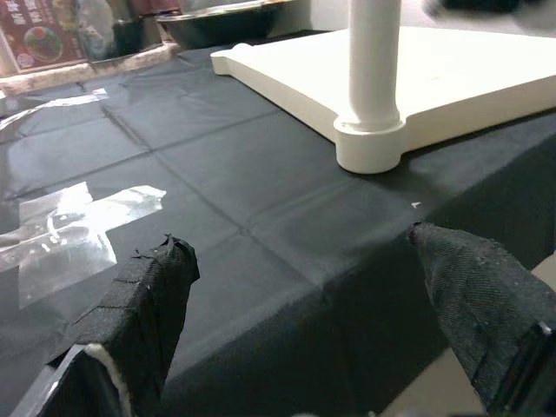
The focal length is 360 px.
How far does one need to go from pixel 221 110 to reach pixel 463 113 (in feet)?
1.000

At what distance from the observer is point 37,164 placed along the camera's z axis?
39.4 cm

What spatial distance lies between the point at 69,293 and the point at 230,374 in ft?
0.376

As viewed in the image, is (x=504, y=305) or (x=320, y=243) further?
(x=320, y=243)

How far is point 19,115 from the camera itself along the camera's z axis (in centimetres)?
58.3

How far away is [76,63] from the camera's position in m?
1.089

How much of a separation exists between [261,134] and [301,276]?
0.772 feet

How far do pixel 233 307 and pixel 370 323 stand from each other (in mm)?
82

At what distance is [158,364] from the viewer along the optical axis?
0.263 feet

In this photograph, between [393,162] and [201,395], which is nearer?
[201,395]

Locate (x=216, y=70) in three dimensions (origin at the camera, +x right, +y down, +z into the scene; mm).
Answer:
(-129, -259, 685)

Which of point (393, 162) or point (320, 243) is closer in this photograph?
point (320, 243)

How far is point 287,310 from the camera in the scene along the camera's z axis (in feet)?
0.611

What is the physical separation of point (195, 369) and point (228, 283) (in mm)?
54

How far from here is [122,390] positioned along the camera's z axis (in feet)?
0.212

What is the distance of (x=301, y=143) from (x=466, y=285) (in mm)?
302

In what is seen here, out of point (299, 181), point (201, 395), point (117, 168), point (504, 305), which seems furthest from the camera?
point (117, 168)

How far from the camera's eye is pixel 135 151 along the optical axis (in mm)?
398

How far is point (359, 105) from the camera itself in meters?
0.282

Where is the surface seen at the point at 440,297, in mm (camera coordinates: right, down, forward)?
(39, 23, 90)

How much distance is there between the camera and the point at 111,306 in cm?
6.9

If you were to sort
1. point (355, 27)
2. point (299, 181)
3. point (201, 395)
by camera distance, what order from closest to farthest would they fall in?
1. point (201, 395)
2. point (355, 27)
3. point (299, 181)

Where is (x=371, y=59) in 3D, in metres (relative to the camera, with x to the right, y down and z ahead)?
(0.064, -0.107, 0.262)
